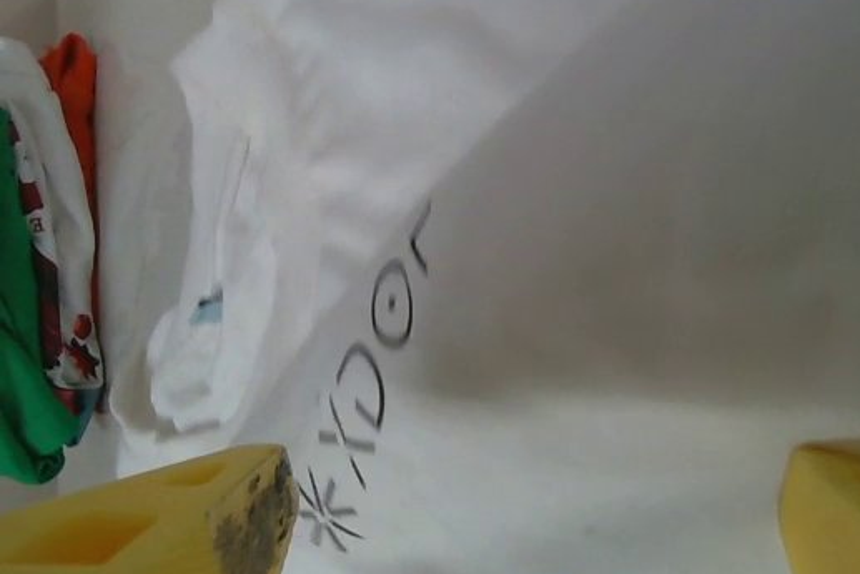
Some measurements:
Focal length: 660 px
how much further does the gripper need to advance to be level with the limp green cloth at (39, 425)
(in centimeters) Digits only. Answer: 19.2
Operator question: is the limp green cloth to the gripper's left in this view? Answer: yes
